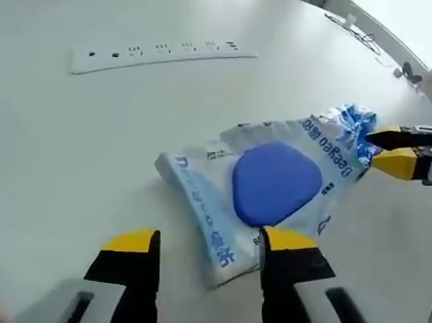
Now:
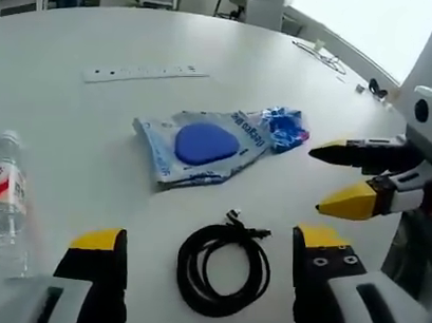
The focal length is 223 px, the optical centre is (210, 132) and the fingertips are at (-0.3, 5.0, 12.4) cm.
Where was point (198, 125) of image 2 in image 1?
[263, 147]
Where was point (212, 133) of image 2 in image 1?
[284, 159]
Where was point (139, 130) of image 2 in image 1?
[168, 177]
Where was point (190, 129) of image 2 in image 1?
[253, 156]
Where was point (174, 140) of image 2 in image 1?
[230, 182]
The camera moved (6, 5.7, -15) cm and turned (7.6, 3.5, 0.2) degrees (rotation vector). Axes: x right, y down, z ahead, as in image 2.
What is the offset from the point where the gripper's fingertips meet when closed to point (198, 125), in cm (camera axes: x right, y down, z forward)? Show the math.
Match in image 1: (263, 147)
Lens distortion: small
Without the rotation = (263, 147) rotated by (-7.6, -3.5, -0.2) degrees = (250, 177)
Disparity in x = 250 − 198 = 52 px
Pixels from centre = 250 − 210 = 40 px
Depth = (focal length × move right − pixels from centre × move ahead) ÷ disparity = (223 × 6 − 40 × (-15)) ÷ 52 = (1338 − (-600)) ÷ 52 = 1938 ÷ 52 = 37.3 cm
Right of the camera = (x − centre x) × depth ÷ focal length = (198 − 210) × 37.3 ÷ 223 = -2.0 cm
Down from the camera = (y − centre y) × depth ÷ focal length = (125 − 132) × 37.3 ÷ 223 = -1.2 cm
Offset = (right, down, depth) − fingertips = (-2.0, -1.2, 37.3) − (-0.3, 5.0, 12.4) = (-1.7, -6.2, 24.9) cm
Between the fingers? no
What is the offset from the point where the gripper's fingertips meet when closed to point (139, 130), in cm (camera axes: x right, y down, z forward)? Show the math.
Match in image 1: (168, 177)
Lens distortion: small
Without the rotation = (168, 177) rotated by (-7.6, -3.5, -0.2) degrees = (152, 210)
Disparity in y = 210 − 130 = 80 px
Pixels from centre = 210 − 132 = 78 px
Depth = (focal length × move down − pixels from centre × move ahead) ÷ disparity = (223 × 5.7 − 78 × (-15)) ÷ 80 = (1271.1 − (-1170)) ÷ 80 = 2441.1 ÷ 80 = 30.5 cm
Right of the camera ≈ -9.9 cm
Down from the camera ≈ -0.3 cm
Offset = (right, down, depth) − fingertips = (-9.9, -0.3, 30.5) − (-0.3, 5.0, 12.4) = (-9.6, -5.3, 18.1) cm
Between the fingers? no
